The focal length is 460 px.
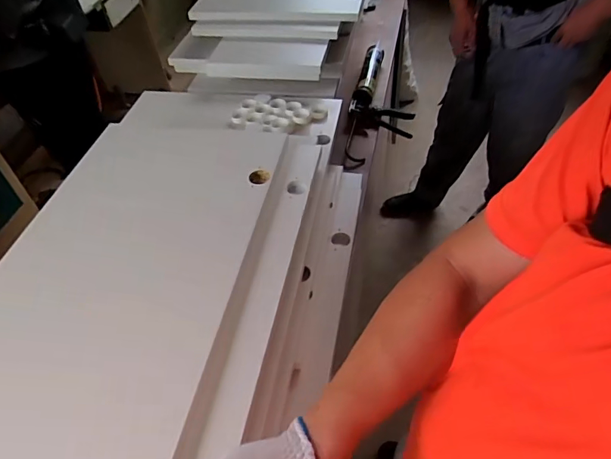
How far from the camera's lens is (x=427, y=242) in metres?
2.121

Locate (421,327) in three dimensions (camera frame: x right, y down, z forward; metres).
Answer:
(0.108, 0.092, 0.433)

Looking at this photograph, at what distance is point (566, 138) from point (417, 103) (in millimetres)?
2446

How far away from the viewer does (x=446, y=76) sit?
2724 mm

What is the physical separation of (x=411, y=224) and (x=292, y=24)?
3.729ft

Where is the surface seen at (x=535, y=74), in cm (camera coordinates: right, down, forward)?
(67.3, -45.3, 135.7)

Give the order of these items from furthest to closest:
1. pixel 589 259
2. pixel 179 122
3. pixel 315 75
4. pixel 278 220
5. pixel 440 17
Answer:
pixel 440 17
pixel 315 75
pixel 179 122
pixel 278 220
pixel 589 259

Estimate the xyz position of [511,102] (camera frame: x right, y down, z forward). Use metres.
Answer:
(0.629, -0.389, 1.416)

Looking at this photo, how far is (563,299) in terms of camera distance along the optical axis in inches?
10.75

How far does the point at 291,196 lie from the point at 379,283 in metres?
1.312

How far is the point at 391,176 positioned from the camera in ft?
7.237

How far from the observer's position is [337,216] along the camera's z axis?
34.56 inches

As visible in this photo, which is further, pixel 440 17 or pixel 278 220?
pixel 440 17

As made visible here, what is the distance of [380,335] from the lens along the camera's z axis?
43.5 centimetres

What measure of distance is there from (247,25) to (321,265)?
696 mm

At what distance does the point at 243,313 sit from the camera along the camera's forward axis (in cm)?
64.8

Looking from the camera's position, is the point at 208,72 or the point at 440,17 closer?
the point at 208,72

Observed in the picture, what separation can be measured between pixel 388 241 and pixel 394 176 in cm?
39.7

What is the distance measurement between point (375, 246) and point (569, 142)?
1.618 meters

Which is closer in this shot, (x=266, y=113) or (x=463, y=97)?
(x=266, y=113)

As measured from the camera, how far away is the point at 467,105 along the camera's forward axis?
5.291 feet

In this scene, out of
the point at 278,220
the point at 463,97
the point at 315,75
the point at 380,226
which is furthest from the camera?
the point at 380,226

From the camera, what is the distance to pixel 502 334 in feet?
1.075
